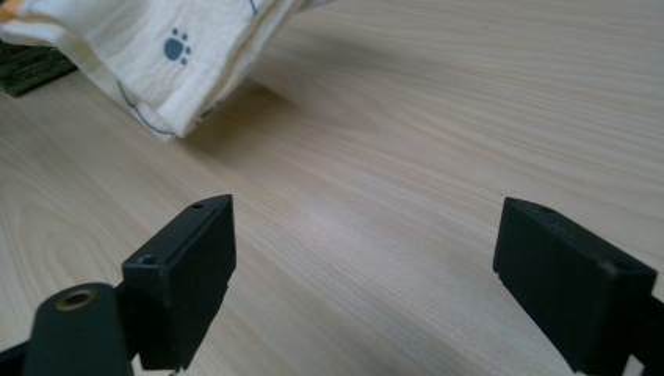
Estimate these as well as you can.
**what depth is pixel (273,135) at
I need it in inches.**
8.7 in

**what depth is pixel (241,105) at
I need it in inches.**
9.8 in

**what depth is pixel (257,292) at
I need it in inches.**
6.1 in

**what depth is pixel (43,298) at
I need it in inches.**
6.6 in

